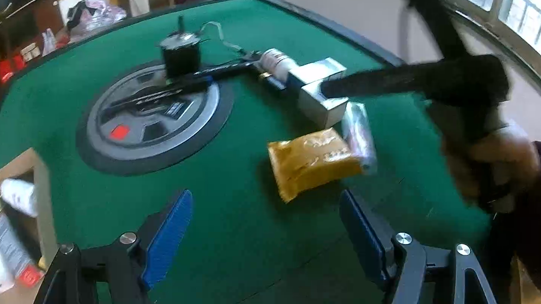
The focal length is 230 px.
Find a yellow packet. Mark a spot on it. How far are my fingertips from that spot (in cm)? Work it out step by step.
Where the fingertips would meet: pixel (263, 193), depth ≈ 13.1 cm
Yellow packet: pixel (305, 162), depth ≈ 19.8 cm
Ahead = object depth - fingertip depth = 19.8 - 13.1 = 6.7 cm
Right of the fingertips ≈ 3.6 cm
Down from the fingertips ≈ -0.9 cm
Straight-line distance = sqrt(ahead^2 + right^2 + down^2) = sqrt(6.7^2 + 3.6^2 + (-0.9)^2) = 7.7 cm
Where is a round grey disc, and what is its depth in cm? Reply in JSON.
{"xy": [150, 138], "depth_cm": 24.3}
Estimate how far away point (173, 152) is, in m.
0.23
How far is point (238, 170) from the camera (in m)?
0.23
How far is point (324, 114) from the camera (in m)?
0.25
